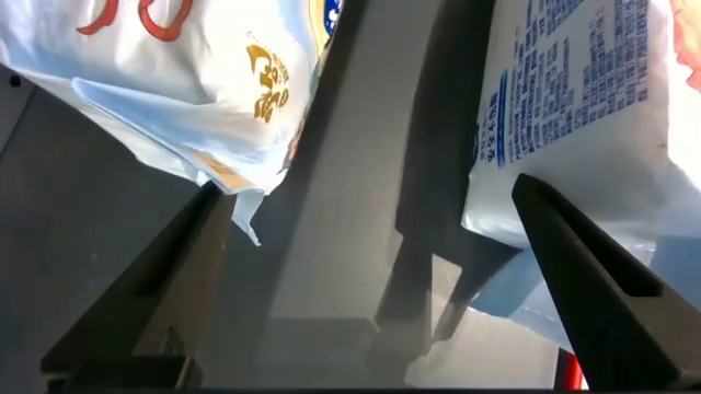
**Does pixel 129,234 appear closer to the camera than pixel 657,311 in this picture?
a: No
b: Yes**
a: No

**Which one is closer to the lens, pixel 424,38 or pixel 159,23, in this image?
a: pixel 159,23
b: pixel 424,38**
a: pixel 159,23

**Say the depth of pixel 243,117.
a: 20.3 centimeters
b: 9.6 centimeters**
b: 9.6 centimeters

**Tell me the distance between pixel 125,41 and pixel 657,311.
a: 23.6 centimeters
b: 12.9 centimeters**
b: 12.9 centimeters

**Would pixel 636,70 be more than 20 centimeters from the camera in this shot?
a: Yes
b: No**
b: No

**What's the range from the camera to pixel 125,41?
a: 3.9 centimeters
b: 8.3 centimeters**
b: 8.3 centimeters

